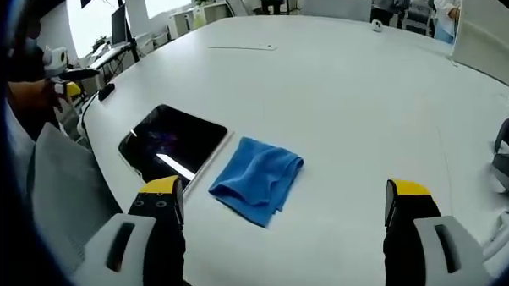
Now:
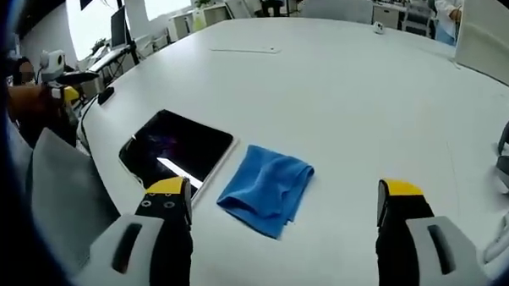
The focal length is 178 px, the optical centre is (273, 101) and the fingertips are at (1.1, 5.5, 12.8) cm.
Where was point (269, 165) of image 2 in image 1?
[260, 156]
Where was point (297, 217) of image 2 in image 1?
[285, 207]
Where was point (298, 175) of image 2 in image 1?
[288, 166]
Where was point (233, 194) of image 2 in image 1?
[224, 182]
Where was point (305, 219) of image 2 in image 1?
[295, 209]
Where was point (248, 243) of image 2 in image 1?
[237, 231]
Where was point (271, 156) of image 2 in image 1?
[263, 147]
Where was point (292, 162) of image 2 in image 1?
[282, 154]
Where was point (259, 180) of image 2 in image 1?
[249, 170]
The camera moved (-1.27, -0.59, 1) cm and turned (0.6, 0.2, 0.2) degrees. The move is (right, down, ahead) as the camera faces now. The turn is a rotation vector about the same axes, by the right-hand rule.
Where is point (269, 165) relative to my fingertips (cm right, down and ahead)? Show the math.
Match in image 1: (260, 156)
Lens distortion: small
Without the rotation = (260, 156) rotated by (-0.6, -0.2, -0.2) degrees = (260, 158)
Shift in x = 260 − 269 = -9 px, too small to triangulate
Depth ≈ 21.3 cm
Right of the camera ≈ -0.5 cm
Down from the camera ≈ 8.0 cm
Offset = (right, down, depth) − fingertips = (-0.5, 8.0, 21.3) − (1.1, 5.5, 12.8) = (-1.6, 2.5, 8.5) cm
Would closing now pinch that exact spot? no
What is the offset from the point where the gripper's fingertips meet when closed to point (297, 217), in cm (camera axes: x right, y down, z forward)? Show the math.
Match in image 1: (285, 207)
Lens distortion: too large to triangulate
Depth ≈ 16.9 cm
Right of the camera ≈ 2.7 cm
Down from the camera ≈ 13.1 cm
Offset = (right, down, depth) − fingertips = (2.7, 13.1, 16.9) − (1.1, 5.5, 12.8) = (1.6, 7.6, 4.1) cm
Would closing now pinch that exact spot? no
